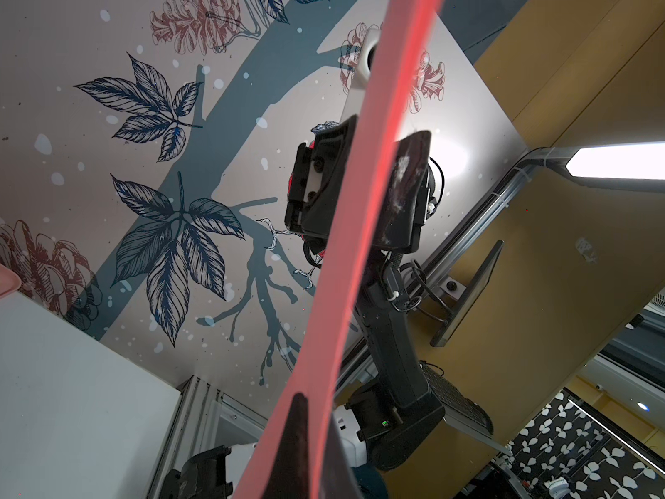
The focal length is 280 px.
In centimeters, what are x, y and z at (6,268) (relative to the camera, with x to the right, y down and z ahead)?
(-62.1, 3.4, 47.5)

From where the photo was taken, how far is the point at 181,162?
1.779 feet

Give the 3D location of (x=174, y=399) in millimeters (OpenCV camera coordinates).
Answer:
(-339, 302, 577)

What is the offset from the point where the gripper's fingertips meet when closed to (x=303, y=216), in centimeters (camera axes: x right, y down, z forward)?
(-1.4, -7.2, 11.4)

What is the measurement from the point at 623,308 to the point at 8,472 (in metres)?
1.480

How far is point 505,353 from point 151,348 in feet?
3.333

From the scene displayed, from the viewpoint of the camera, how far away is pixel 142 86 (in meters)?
0.493

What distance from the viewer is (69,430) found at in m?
0.394

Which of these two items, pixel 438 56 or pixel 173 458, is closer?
pixel 173 458

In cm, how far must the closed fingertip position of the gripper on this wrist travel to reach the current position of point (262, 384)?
70.7

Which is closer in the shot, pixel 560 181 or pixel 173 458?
pixel 173 458

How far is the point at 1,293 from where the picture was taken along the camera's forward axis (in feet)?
1.461

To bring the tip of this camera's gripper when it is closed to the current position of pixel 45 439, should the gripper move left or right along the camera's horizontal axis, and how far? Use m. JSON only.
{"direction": "left", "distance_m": 0.399}

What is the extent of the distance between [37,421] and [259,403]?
0.456 m

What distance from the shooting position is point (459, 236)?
0.707 m

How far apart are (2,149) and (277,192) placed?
1.698ft

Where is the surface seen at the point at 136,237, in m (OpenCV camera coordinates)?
(-0.417, -0.023, 0.559)

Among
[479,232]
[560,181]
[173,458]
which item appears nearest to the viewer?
[173,458]

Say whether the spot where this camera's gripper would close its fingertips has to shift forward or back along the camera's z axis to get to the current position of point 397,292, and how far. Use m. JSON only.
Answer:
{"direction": "forward", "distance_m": 0.191}

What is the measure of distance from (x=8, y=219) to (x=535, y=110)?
1.289 m

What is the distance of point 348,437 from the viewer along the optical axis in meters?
0.374

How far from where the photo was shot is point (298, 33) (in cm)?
53.5

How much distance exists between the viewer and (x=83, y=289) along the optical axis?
0.558m

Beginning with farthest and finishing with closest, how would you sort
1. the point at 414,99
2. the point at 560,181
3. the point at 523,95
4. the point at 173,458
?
the point at 523,95 > the point at 560,181 > the point at 414,99 > the point at 173,458

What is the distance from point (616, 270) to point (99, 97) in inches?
55.68

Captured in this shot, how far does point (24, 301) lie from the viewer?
0.474 m

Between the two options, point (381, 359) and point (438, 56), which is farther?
point (438, 56)
